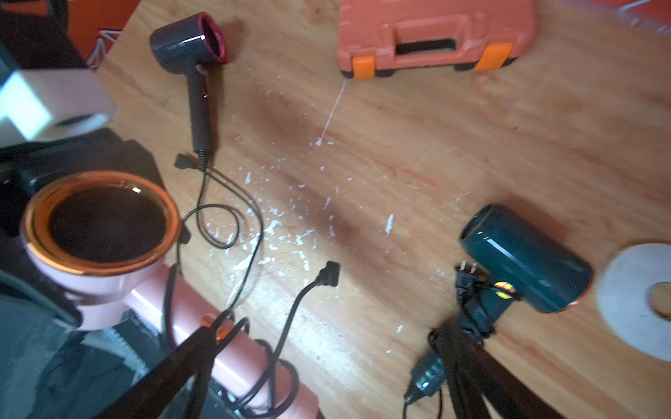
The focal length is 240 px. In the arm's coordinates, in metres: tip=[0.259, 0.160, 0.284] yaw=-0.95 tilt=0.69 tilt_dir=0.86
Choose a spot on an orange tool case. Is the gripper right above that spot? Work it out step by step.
Orange tool case: at (392, 34)
Spot straight below the gripper: (364, 278)
Gap right in the image: about 0.054 m
Gap up in the image: about 0.330 m
Image right, in the arm's axes = (cos(yaw), sin(yaw)) = (cos(-0.95), sin(-0.95)) = (0.582, -0.813)
Image up, in the arm's axes = (-sin(yaw), cos(yaw)) = (0.813, 0.582)
Move = gap right * image right + gap up * image up = 0.054 * (0.582, -0.813) + 0.330 * (0.813, 0.582) = (0.300, 0.148) m
Goal = tip + move = (0.259, 0.160) + (0.300, 0.148) = (0.559, 0.308) m
Length of the move = sqrt(0.300^2 + 0.148^2) = 0.335 m
Lined up (within 0.02 m)? 0.335 >= 0.02, so no
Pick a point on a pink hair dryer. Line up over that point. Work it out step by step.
Pink hair dryer: at (101, 223)
Spot straight below the gripper: (364, 278)
Gap right in the image: about -0.160 m
Gap up in the image: about 0.049 m
Image right, in the arm's axes = (cos(yaw), sin(yaw)) = (cos(-0.95), sin(-0.95)) = (0.582, -0.813)
Image up, in the arm's axes = (-sin(yaw), cos(yaw)) = (0.813, 0.582)
Move = gap right * image right + gap up * image up = -0.160 * (0.582, -0.813) + 0.049 * (0.813, 0.582) = (-0.053, 0.159) m
Goal = tip + move = (0.259, 0.160) + (-0.053, 0.159) = (0.206, 0.319) m
Length of the move = sqrt((-0.053)^2 + 0.159^2) = 0.168 m
Already lined up (within 0.02 m)? 0.168 >= 0.02, so no
